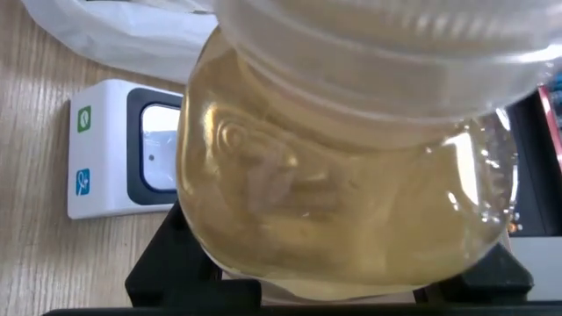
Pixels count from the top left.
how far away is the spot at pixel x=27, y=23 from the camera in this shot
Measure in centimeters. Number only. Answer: 20.7
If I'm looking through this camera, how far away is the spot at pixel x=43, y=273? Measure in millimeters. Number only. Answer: 192
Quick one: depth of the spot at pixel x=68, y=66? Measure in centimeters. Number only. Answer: 22.5
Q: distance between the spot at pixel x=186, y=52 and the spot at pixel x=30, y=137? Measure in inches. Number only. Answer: 5.1
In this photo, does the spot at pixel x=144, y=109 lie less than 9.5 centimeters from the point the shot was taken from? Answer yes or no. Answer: no
